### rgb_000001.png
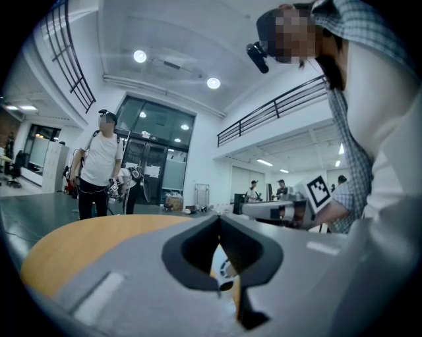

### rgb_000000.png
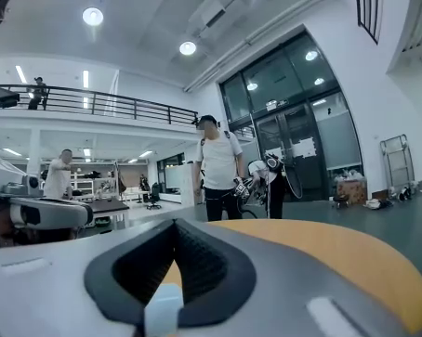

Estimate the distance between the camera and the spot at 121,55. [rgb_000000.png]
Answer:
roughly 263 centimetres
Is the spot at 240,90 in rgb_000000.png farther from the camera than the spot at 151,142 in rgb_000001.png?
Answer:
yes
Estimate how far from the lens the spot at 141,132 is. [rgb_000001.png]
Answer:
roughly 286 centimetres
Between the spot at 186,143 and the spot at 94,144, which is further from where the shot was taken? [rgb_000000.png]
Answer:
the spot at 186,143
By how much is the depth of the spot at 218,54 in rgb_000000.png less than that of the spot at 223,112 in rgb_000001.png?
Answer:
78 centimetres
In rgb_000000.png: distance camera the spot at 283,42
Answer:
roughly 257 centimetres
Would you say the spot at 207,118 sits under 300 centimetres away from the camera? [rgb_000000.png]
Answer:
yes
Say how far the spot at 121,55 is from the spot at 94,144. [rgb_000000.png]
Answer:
roughly 271 centimetres
